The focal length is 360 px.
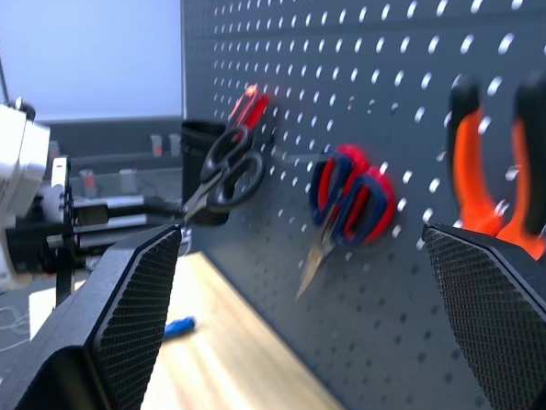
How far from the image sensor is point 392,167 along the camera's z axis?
10.98 inches

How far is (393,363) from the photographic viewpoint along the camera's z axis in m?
0.316

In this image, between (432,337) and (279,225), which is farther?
(279,225)

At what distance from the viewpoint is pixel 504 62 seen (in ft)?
0.665

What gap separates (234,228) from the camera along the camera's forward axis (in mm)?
575

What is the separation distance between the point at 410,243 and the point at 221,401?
285 millimetres

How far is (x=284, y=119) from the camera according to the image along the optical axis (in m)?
0.393

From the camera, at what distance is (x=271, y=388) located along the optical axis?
0.426 m

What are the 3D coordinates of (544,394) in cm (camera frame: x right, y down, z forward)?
(4.7, 3.3, 6.3)

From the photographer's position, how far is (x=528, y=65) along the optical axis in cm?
19.4

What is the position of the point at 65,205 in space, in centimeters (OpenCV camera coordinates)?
(-12.4, 0.0, 21.2)

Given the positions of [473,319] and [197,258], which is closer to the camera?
[473,319]

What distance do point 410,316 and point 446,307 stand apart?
21.4cm

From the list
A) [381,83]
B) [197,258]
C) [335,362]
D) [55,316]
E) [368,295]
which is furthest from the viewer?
[197,258]

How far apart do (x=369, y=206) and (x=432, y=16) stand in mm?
141

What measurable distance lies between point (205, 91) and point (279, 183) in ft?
0.798

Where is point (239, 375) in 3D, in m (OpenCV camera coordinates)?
(-0.041, 0.211, 0.442)

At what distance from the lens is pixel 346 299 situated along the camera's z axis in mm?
356

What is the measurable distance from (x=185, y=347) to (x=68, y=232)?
1.061ft

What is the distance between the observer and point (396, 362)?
0.313 m

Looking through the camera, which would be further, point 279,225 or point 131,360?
point 279,225

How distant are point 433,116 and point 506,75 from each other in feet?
0.158

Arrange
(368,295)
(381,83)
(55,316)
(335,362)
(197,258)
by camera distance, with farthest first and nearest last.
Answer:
(197,258) > (335,362) > (368,295) > (381,83) > (55,316)
